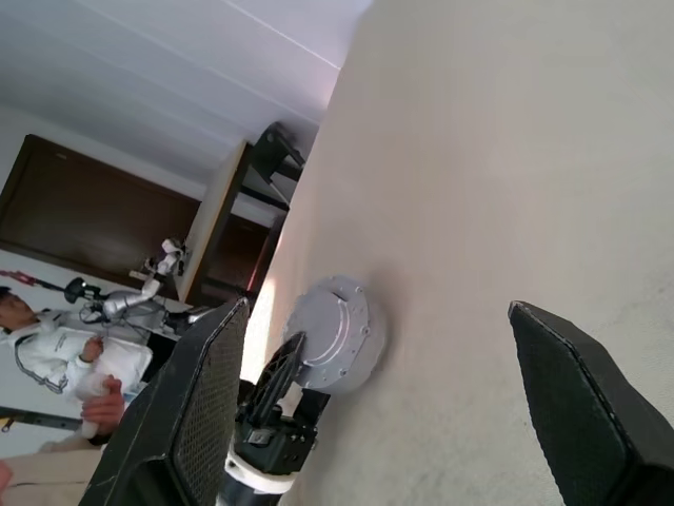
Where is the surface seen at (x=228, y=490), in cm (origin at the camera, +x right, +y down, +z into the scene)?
(-8.2, 18.6, 32.1)

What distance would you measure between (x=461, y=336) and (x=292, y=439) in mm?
158

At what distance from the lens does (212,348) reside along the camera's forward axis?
8.0 cm

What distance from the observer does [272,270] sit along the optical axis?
0.795 metres

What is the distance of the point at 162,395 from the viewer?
69 mm

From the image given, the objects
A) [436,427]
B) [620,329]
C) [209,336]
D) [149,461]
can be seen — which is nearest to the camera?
[149,461]

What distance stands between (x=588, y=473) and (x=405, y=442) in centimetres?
27.1

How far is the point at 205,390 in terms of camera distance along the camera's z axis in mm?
75

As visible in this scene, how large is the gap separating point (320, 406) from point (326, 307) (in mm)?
91

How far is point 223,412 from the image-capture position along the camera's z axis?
84 millimetres

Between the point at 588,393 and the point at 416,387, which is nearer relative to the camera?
the point at 588,393

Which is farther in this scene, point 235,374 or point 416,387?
point 416,387

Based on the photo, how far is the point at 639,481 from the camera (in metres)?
0.061

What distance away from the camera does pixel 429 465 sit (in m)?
0.294

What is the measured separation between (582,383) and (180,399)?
0.069m

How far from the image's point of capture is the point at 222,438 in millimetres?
83

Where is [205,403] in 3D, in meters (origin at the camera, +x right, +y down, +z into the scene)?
(-0.023, 0.027, 0.074)

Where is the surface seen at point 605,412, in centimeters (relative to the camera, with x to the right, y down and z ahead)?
(4.4, 2.6, 6.7)

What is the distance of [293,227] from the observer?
0.766 m

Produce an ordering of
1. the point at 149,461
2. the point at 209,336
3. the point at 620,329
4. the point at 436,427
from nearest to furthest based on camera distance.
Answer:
the point at 149,461 → the point at 209,336 → the point at 620,329 → the point at 436,427
